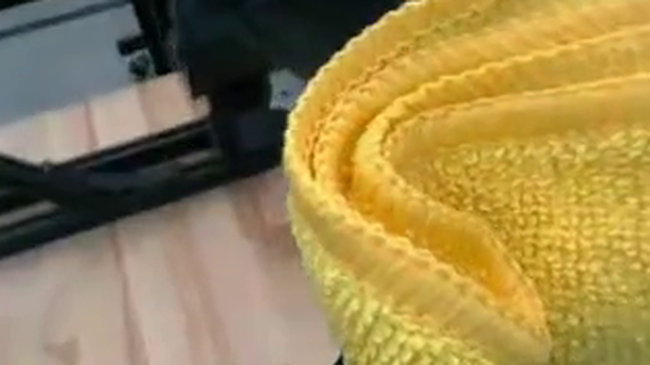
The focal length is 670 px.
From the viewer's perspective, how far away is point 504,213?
0.295 ft

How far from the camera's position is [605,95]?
9.1cm

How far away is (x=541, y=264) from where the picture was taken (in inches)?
3.48

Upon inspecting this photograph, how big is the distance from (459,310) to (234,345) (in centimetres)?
41.0

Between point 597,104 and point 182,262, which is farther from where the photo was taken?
point 182,262

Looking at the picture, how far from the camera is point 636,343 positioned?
0.086 meters

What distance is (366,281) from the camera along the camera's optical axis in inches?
2.96

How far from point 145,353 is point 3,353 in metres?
0.106

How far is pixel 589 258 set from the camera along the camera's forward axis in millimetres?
88

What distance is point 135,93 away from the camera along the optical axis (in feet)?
2.149

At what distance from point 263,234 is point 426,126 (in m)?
0.455

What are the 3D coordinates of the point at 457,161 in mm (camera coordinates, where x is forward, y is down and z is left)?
(91, -3, -18)

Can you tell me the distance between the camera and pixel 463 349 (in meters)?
0.071

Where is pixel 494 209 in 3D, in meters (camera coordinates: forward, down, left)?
(0.090, 0.004, -0.023)

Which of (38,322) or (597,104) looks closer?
(597,104)

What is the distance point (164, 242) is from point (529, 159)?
0.479 meters

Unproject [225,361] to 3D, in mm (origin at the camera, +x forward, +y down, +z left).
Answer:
(452, 123, 68)

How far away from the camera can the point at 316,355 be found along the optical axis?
1.480ft

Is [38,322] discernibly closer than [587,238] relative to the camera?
No

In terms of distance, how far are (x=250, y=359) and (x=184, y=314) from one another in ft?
0.217

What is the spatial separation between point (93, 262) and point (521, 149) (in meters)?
0.493
